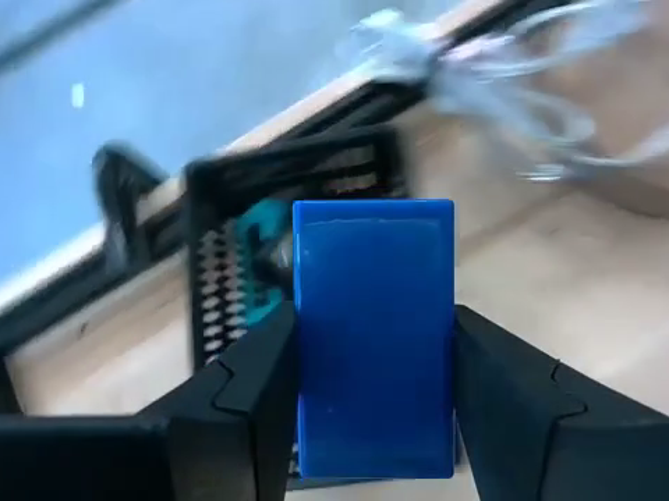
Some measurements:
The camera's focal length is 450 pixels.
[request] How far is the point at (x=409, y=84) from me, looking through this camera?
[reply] ~25.3 centimeters
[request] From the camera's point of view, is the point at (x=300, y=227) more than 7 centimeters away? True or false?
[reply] True
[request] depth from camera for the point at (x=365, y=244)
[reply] ~9.1 centimeters
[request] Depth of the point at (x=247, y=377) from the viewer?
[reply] ~7.0 centimeters
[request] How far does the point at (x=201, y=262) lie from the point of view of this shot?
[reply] ~21.8 centimeters
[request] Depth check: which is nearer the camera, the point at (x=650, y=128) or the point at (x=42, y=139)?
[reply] The point at (x=650, y=128)
